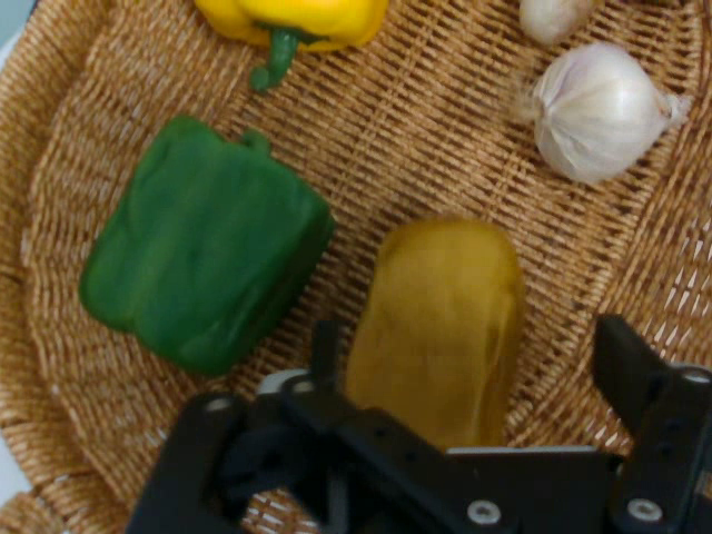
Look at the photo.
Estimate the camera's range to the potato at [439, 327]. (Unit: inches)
8.5 in
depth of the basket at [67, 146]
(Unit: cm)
24.7 cm
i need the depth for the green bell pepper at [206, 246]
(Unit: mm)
215 mm
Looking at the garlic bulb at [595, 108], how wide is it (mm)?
46 mm
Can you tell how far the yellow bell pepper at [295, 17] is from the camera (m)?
0.233 m
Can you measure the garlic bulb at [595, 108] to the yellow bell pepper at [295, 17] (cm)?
10.8 cm
